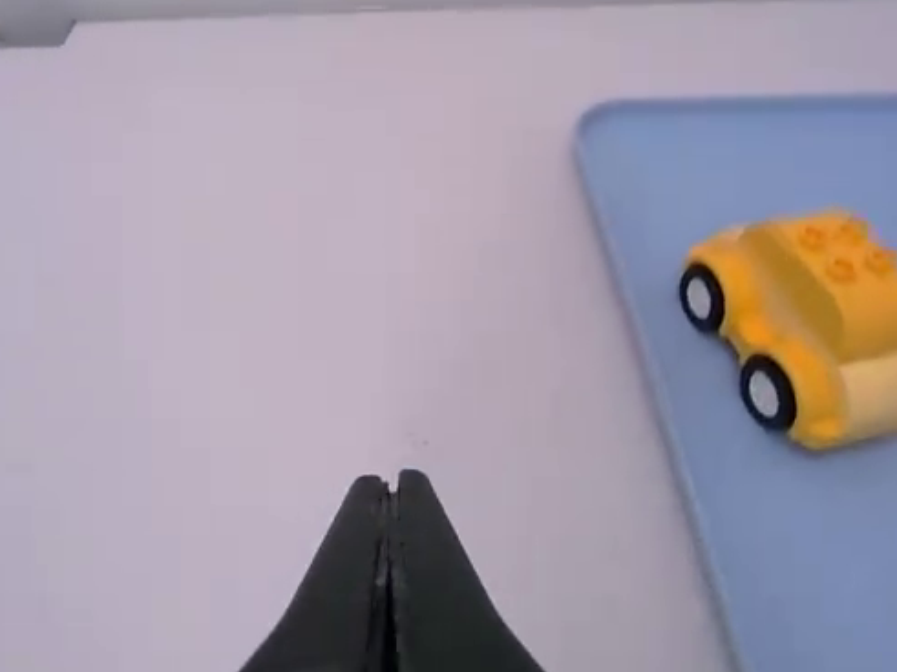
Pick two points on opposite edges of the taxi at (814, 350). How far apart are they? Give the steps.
Actual size ≈ 8.4 cm
Endpoints: (784, 220), (836, 446)
Apparent size = √((836 − 784)² + (446 − 220)²) = 232 px
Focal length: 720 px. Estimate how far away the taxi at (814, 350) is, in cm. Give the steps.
Depth = focal length × actual size / apparent size = 720 × 8.4 / 232 = 26.1 cm
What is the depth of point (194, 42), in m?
0.494
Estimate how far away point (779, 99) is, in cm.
41.6
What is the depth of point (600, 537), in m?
0.252
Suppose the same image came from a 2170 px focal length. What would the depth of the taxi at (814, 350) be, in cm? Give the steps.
Depth = focal length × actual size / apparent size = 2170 × 8.4 / 232 = 78.6 cm
